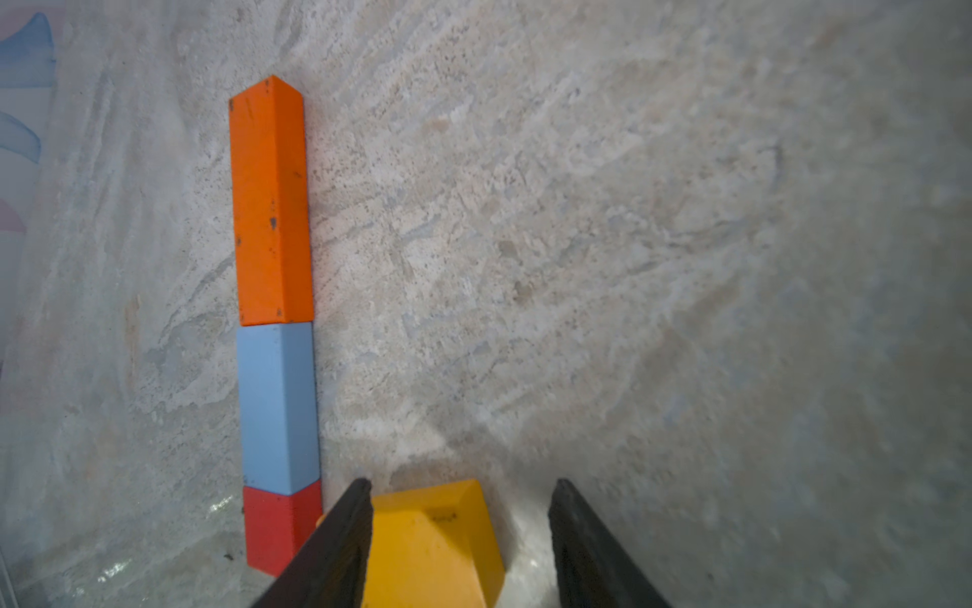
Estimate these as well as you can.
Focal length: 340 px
With depth held fixed, what translation aligns the gripper with the short amber-yellow brick located at column 430, row 548?
1.0 cm to the left and 1.5 cm down.
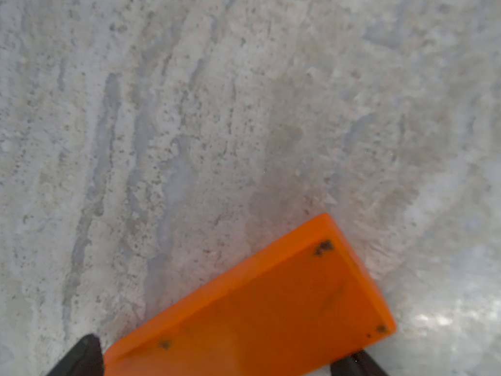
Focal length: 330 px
With depth held fixed, what translation aligns the gripper with the orange block located at column 243, row 335?
0.7 cm to the right and 1.1 cm up.
